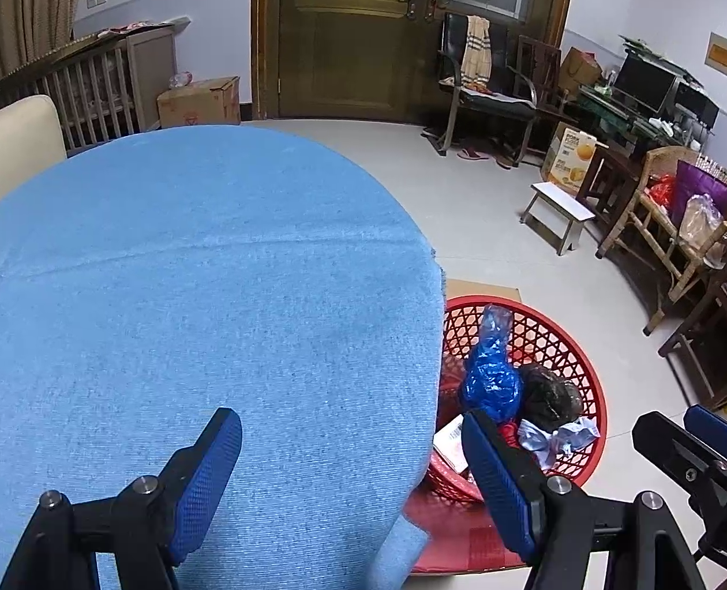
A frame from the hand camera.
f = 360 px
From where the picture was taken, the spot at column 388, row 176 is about 1798 mm away.
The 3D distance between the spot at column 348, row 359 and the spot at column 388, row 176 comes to 1682 mm.
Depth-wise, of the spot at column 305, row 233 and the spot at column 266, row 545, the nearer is the spot at column 266, row 545.
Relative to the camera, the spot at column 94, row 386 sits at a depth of 213 mm.
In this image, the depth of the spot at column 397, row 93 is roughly 2336 mm.
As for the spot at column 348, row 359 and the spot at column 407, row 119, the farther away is the spot at column 407, row 119.
